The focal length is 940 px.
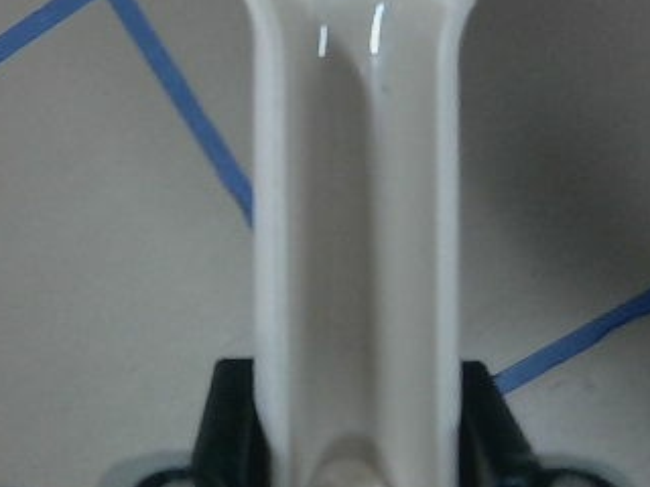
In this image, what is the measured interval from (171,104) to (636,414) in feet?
0.769

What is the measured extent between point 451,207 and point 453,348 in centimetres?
2.1

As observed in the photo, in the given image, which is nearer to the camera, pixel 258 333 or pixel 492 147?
pixel 258 333

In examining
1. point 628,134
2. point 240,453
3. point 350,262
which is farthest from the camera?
point 628,134

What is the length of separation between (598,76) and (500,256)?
3.29 inches

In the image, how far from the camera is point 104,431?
40.9 centimetres

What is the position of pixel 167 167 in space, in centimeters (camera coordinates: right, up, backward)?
(-6.6, 3.2, -39.0)

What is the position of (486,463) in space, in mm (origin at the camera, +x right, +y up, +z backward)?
(21, -28, -125)

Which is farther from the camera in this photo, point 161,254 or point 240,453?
point 161,254

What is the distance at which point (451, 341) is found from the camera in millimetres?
142

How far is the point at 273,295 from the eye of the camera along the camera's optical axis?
14.0 centimetres

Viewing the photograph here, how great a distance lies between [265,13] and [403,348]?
2.14 inches

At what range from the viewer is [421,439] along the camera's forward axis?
5.58 inches

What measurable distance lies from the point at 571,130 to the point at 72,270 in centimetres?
21.7

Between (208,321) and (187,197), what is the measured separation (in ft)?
0.176

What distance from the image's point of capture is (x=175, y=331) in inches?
15.83

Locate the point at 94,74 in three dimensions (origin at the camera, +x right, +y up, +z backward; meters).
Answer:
(-0.096, 0.071, -0.384)

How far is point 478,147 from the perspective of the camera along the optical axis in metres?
0.389

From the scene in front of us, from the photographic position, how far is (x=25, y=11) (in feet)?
1.246

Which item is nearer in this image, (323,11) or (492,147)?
(323,11)

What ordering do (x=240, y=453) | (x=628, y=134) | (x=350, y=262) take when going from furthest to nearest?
1. (x=628, y=134)
2. (x=350, y=262)
3. (x=240, y=453)

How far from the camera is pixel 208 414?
0.133m

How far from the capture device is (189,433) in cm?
40.9
